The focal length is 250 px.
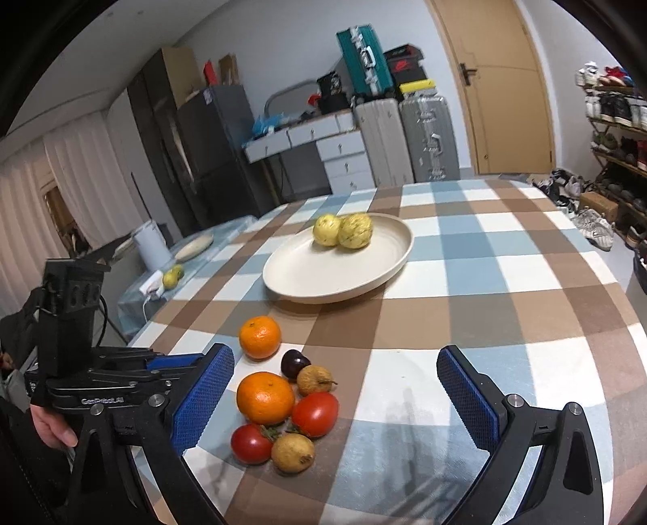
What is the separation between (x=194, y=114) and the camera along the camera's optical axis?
69.93 inches

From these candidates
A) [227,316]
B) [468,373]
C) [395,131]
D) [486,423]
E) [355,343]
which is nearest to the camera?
[486,423]

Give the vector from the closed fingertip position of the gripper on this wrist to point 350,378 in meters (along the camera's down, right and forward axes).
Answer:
(0.044, 0.011, 0.060)

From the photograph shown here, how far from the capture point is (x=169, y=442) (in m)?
0.046

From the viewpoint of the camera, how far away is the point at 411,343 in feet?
0.653

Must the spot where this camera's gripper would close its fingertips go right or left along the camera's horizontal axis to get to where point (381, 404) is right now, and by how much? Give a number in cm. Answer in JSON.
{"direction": "right", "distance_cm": 3.3}

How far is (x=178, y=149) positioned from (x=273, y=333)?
9.651ft

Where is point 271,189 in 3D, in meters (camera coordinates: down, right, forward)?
(-0.952, -0.670, 2.456)

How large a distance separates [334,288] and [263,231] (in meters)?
0.353

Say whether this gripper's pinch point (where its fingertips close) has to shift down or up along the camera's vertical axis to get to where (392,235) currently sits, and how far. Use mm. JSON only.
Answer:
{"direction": "up", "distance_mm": 99}

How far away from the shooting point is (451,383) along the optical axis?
0.303ft

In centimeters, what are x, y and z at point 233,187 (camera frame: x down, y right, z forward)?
(-92.0, -102.2, 223.0)

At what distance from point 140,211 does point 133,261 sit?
2.516 meters

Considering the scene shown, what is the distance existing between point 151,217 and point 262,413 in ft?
12.385

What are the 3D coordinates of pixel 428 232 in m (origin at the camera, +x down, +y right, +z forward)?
(-0.069, 0.138, 0.345)

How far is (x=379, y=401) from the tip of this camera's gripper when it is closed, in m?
0.072

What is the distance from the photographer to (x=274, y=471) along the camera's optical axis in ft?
0.437

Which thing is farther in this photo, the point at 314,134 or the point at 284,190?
the point at 284,190

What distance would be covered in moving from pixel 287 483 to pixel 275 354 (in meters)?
0.130

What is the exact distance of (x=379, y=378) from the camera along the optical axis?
182 millimetres

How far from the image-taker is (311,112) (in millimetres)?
2053

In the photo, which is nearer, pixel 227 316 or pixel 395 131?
pixel 227 316

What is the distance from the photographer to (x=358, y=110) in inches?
66.07

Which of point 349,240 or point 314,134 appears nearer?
point 349,240

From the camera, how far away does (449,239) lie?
313mm

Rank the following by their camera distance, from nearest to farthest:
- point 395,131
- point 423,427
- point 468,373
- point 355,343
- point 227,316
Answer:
1. point 468,373
2. point 423,427
3. point 355,343
4. point 227,316
5. point 395,131

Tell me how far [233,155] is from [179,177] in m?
0.947
